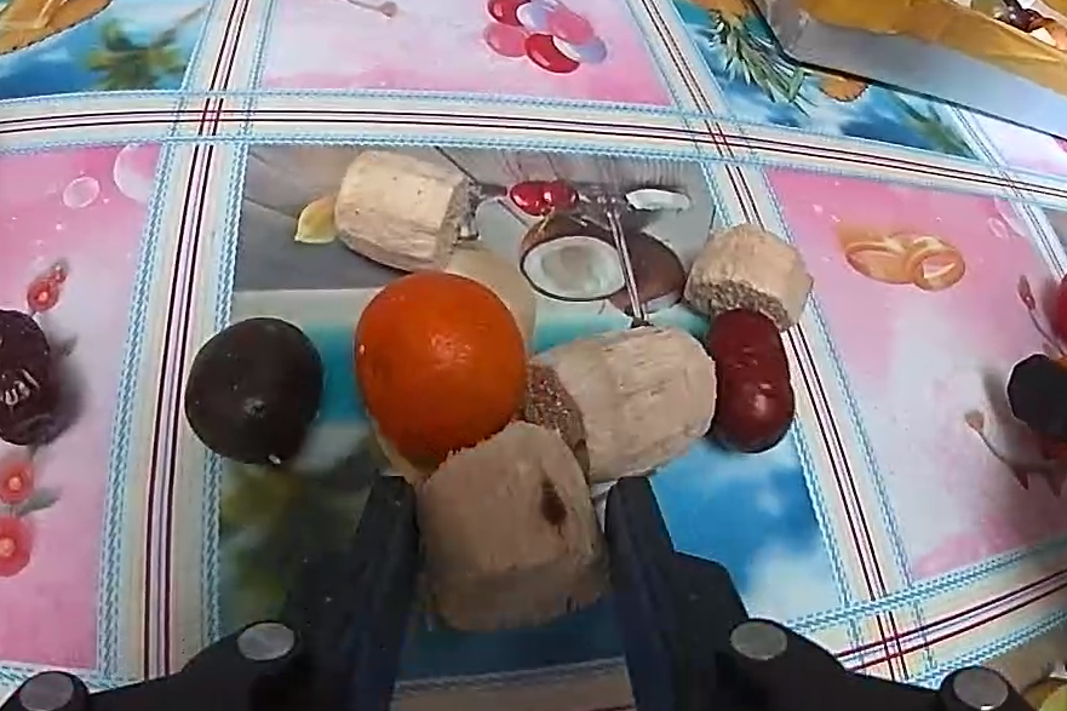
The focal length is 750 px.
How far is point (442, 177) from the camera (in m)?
0.154
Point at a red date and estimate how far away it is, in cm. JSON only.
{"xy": [755, 376], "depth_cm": 14.7}
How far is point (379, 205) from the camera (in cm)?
14.9
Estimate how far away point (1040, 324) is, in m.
0.208
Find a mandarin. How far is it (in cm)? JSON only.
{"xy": [439, 348], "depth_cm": 12.3}
